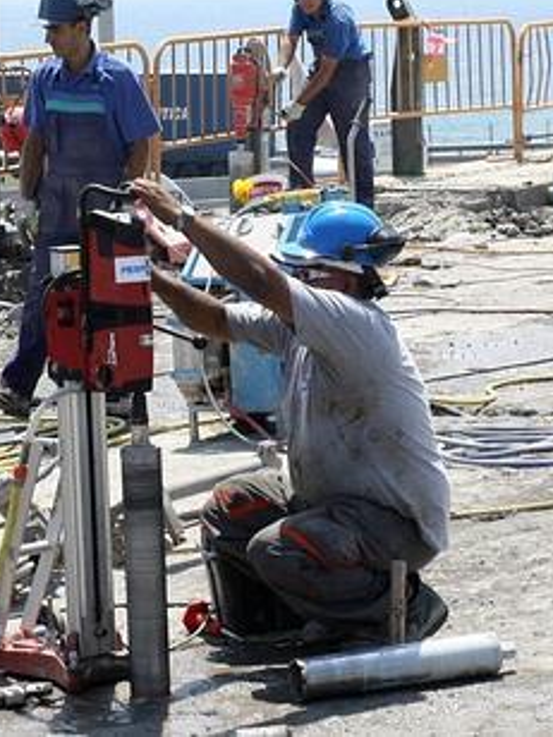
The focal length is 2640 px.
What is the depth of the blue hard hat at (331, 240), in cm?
782.0
